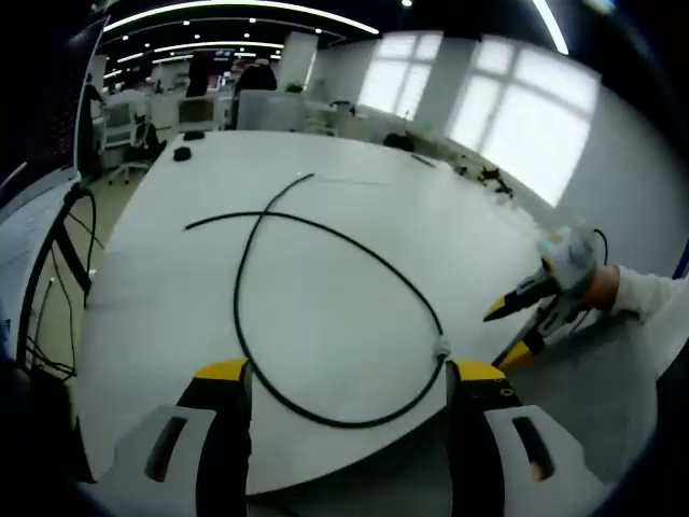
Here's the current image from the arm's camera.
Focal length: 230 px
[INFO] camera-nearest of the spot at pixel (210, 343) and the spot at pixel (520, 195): the spot at pixel (210, 343)
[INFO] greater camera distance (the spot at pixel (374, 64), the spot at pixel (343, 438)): the spot at pixel (374, 64)
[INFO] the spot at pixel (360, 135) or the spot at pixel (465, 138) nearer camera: the spot at pixel (465, 138)
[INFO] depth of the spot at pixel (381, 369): 0.24 metres
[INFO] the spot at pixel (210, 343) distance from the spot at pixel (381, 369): 0.20 metres
